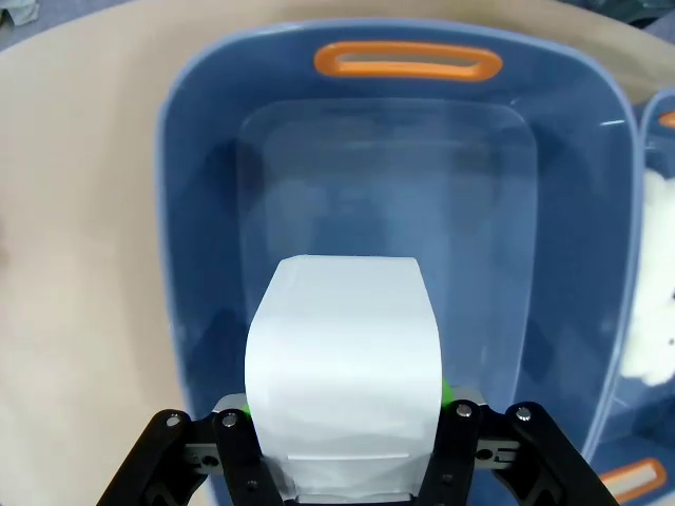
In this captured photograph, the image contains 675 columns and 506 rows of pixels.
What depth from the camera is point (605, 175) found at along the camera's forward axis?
0.152 metres

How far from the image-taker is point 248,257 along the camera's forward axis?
23.1 cm

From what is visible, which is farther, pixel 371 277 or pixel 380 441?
pixel 371 277

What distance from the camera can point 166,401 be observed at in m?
0.256

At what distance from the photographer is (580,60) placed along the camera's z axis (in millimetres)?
121

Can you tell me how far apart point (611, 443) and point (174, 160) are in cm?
41.9

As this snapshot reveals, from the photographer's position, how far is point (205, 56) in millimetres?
125

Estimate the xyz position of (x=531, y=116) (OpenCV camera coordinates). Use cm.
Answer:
(11.9, -10.0, 20.9)

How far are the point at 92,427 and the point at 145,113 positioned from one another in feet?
0.852

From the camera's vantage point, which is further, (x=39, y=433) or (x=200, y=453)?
(x=39, y=433)

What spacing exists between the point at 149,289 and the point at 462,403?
0.216 meters

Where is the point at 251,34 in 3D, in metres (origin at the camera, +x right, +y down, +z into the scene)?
(-0.035, -0.090, 0.122)

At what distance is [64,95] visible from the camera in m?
0.205

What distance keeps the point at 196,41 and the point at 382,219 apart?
0.561 feet

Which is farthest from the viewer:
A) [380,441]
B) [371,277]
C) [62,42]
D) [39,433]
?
[39,433]

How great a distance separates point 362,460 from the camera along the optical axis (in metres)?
0.097

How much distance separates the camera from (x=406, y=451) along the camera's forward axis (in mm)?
97
